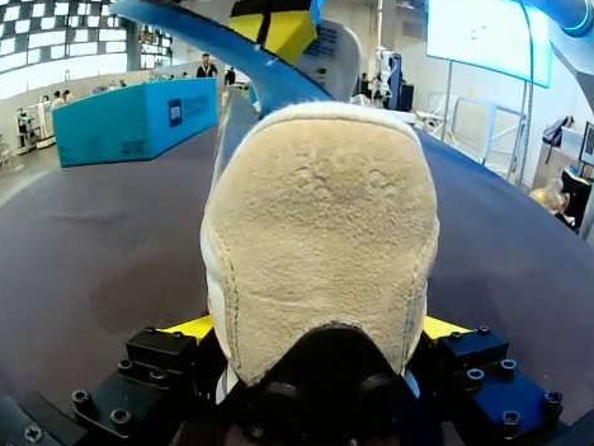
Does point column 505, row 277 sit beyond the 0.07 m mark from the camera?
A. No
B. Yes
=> B. Yes
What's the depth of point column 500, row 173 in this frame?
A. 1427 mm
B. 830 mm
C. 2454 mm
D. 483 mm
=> C. 2454 mm
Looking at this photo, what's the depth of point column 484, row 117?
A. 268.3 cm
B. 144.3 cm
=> A. 268.3 cm
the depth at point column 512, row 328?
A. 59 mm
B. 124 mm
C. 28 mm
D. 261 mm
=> B. 124 mm
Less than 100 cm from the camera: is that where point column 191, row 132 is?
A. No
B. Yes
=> B. Yes
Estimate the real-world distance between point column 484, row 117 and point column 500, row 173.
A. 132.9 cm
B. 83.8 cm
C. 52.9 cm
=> B. 83.8 cm
